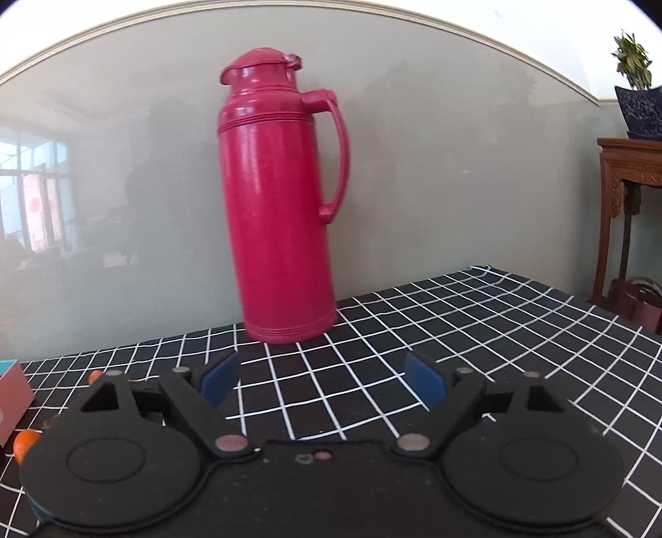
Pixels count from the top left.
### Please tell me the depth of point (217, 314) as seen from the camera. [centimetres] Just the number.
46.9

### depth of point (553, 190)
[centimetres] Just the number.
65.3

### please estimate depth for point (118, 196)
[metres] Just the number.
0.380

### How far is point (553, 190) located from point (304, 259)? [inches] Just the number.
29.7

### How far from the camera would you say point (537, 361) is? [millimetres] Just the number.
266

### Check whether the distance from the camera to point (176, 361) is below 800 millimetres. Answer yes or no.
yes

